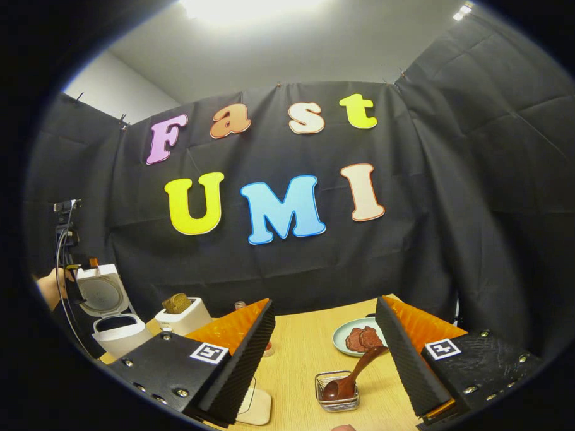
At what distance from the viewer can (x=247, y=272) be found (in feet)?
2.900

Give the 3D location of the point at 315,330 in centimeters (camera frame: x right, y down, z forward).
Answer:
(7.6, 43.8, 58.0)

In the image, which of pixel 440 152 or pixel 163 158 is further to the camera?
pixel 163 158

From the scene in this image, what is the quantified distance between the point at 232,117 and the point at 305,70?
1471 millimetres

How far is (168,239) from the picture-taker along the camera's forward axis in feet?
2.960

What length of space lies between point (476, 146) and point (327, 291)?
97.8 cm

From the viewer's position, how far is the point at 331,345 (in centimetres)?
47.3

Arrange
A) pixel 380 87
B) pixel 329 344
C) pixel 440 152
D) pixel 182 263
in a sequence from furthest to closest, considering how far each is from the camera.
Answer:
pixel 380 87 > pixel 182 263 > pixel 440 152 > pixel 329 344

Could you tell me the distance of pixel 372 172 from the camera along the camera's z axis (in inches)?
35.67

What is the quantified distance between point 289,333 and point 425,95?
1.432 metres

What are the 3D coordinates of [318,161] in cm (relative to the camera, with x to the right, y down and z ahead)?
(14.2, -29.4, 93.4)

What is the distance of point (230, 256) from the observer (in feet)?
2.939

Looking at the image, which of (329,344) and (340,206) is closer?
(329,344)

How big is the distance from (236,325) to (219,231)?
853mm

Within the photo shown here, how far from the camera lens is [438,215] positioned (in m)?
0.738

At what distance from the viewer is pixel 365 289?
81.5 centimetres

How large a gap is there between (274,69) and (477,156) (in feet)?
7.252

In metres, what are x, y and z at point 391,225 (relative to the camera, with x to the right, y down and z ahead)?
(0.473, 0.054, 0.852)

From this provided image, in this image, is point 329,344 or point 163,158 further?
point 163,158

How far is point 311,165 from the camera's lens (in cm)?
93.4

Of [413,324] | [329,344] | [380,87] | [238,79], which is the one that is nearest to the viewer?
[413,324]

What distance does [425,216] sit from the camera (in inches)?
31.62

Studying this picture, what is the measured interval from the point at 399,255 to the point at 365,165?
522 millimetres
